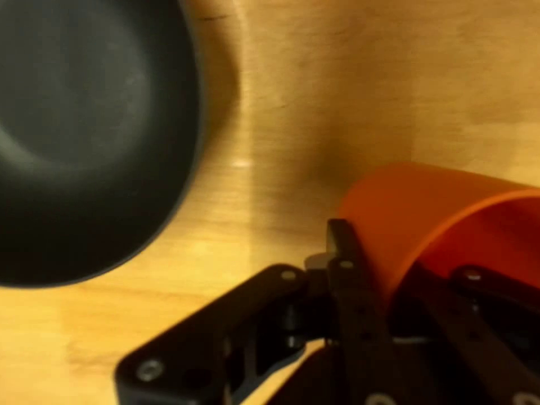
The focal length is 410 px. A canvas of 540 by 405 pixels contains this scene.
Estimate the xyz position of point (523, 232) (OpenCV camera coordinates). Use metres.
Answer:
(0.102, 0.012, 0.164)

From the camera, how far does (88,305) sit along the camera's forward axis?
0.262m

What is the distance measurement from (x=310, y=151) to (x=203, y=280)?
0.102 metres

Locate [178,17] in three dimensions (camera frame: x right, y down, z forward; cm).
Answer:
(-3.7, -7.5, 16.9)

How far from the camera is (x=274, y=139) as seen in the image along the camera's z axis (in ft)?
0.728

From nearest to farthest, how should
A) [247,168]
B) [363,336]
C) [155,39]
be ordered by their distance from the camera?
[363,336] → [155,39] → [247,168]

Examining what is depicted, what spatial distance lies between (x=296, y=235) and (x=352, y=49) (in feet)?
0.342

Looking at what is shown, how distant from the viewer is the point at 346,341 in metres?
0.086

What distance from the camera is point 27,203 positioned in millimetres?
221

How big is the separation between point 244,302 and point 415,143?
0.150 metres

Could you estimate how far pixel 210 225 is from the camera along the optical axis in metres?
0.240

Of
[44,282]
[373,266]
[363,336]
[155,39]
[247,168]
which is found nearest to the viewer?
[363,336]

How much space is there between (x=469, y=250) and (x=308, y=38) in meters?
0.127

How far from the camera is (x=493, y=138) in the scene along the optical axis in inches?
8.43

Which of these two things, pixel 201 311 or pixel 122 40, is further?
pixel 122 40

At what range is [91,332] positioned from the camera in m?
0.268

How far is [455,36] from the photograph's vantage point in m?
0.201

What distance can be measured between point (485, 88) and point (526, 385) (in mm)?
175

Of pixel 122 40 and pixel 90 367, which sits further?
pixel 90 367

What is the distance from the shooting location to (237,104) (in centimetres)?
21.7

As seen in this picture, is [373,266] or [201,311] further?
[373,266]

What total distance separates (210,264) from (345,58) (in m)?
0.137

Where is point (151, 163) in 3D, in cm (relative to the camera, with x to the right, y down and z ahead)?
(-6.2, -2.0, 21.7)
